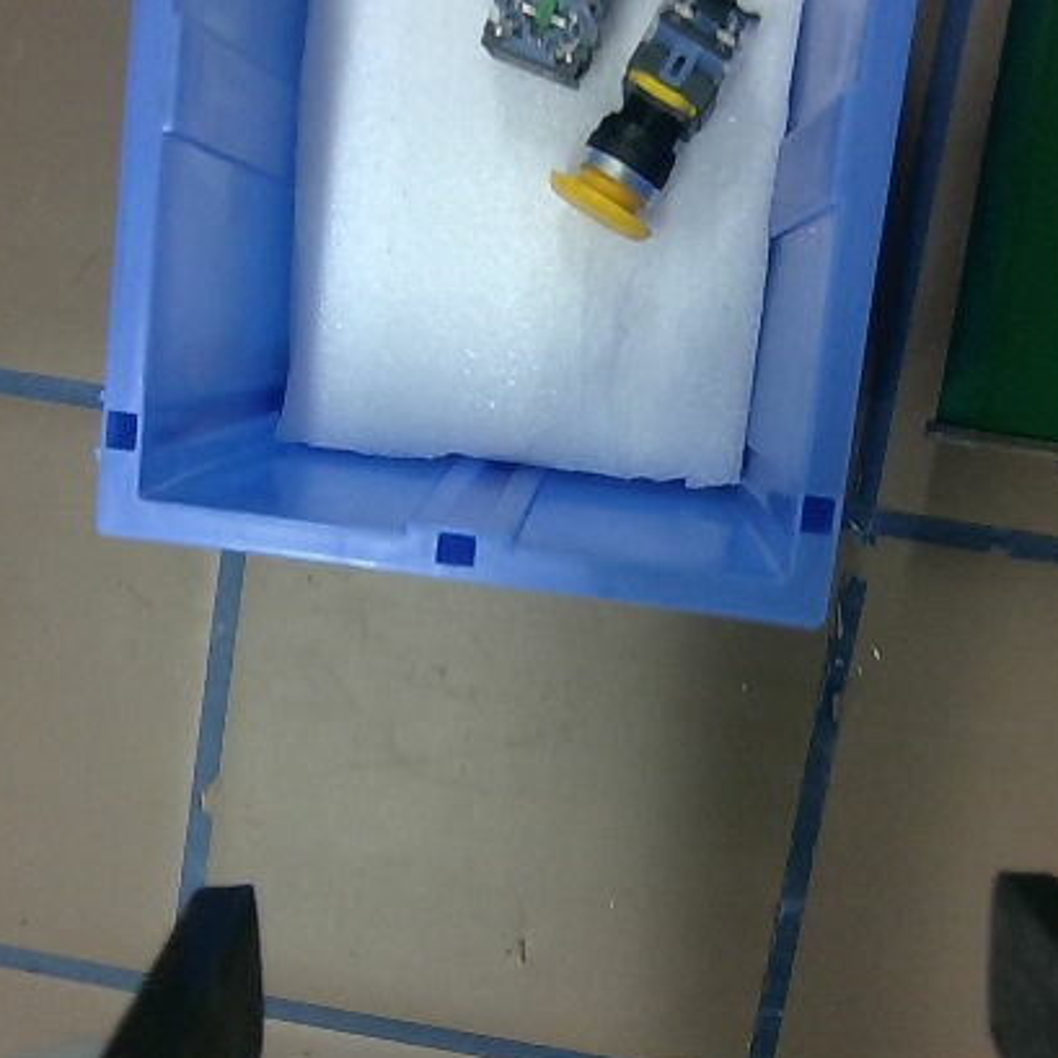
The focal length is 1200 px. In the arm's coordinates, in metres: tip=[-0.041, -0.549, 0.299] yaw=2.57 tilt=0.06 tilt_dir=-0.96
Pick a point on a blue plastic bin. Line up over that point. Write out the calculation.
Blue plastic bin: at (195, 466)
Where the gripper would land: (605, 556)
Error right in the image ≈ -0.123 m
Error up in the image ≈ 0.046 m
Image right, in the arm's axes = (cos(yaw), sin(yaw)) = (cos(2.57), sin(2.57)) = (-0.841, 0.541)
Image up, in the arm's axes = (-sin(yaw), cos(yaw)) = (-0.541, -0.841)
Move = error right × image right + error up × image up = -0.123 × (-0.841, 0.541) + 0.046 × (-0.541, -0.841) = (0.079, -0.105) m
New position = tip + move = (-0.041, -0.549) + (0.079, -0.105) = (0.038, -0.654) m
Distance to move = √(0.079² + (-0.105)²) = 0.131 m
Lined up already (within 0.02 m)? 0.131 ≥ 0.02, so no
